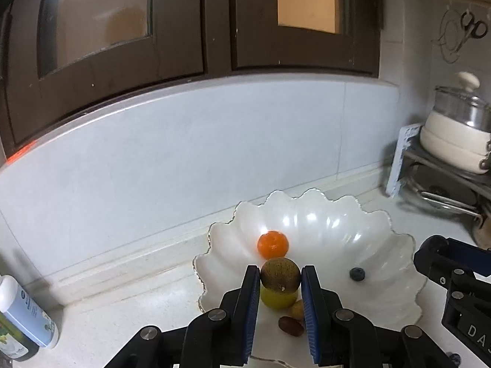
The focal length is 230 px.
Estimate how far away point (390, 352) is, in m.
0.06
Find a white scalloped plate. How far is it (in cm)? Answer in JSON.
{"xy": [335, 237], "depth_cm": 36.1}
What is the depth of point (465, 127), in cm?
28.8
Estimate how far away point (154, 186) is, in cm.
27.1
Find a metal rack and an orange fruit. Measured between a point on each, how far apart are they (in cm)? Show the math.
Metal rack: pixel (409, 150), depth ~ 39.8 cm
Orange fruit: pixel (273, 243), depth ~ 32.6 cm
Gap in the image plane ~ 32.3 cm
Depth gap = 39.8 - 32.6 = 7.2 cm
Total distance = sqrt(gap in the image plane**2 + depth gap**2) = sqrt(32.3**2 + 7.2**2) = 33.1 cm
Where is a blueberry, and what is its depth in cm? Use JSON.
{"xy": [357, 273], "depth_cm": 30.0}
